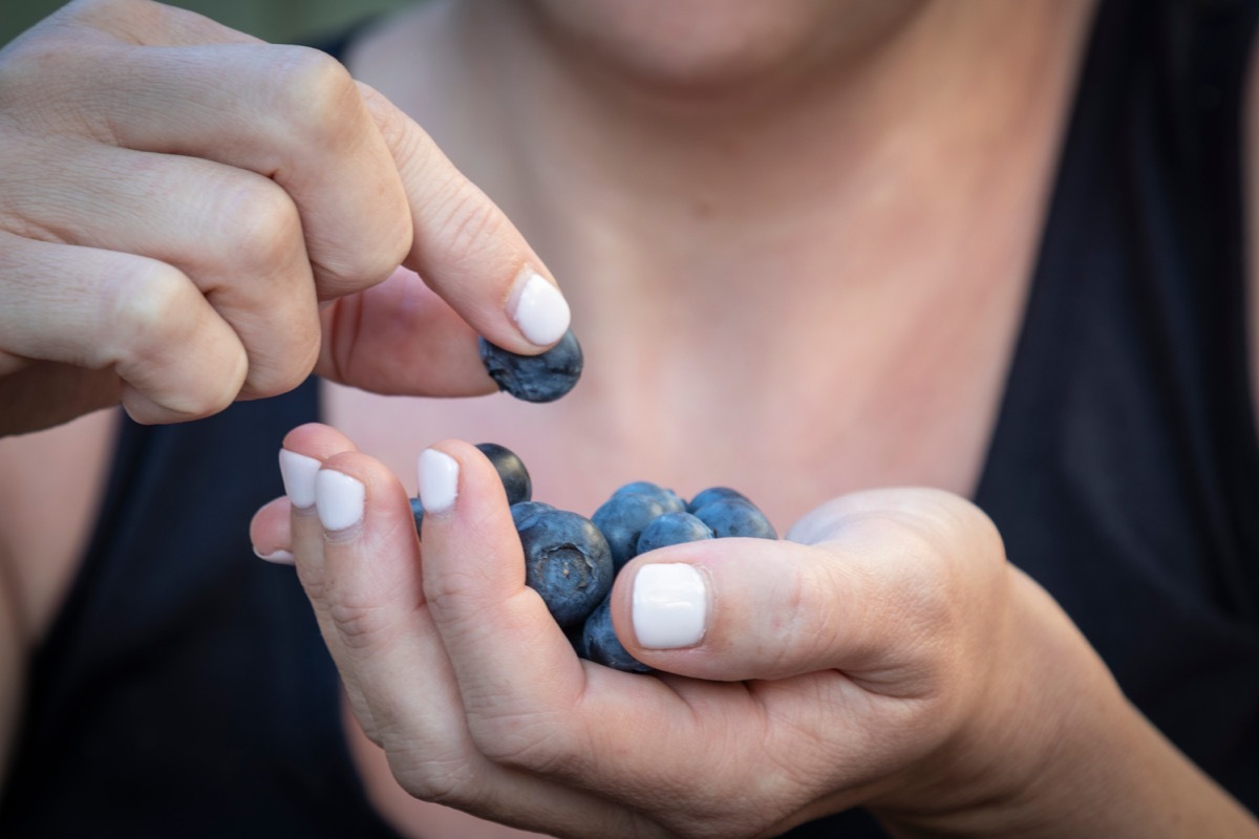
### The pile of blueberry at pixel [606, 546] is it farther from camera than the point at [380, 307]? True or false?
false

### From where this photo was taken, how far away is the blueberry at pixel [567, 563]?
23.2cm

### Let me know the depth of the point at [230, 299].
22.6cm

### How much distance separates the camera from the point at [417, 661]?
22.8cm

